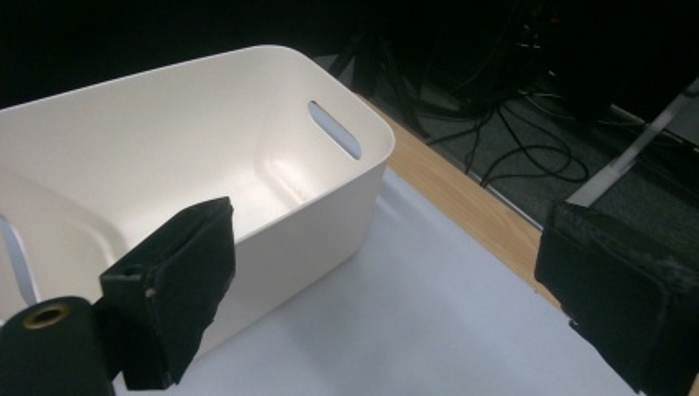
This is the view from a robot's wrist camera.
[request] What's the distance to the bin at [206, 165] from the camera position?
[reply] It's about 0.387m away.
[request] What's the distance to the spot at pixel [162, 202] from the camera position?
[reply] It's about 0.373m away.
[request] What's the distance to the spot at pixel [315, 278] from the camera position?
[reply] It's about 0.333m away.
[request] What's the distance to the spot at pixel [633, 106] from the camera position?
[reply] It's about 1.625m away.
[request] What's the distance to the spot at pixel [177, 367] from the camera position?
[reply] It's about 0.067m away.
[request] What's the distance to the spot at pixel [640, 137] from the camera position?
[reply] It's about 1.335m away.
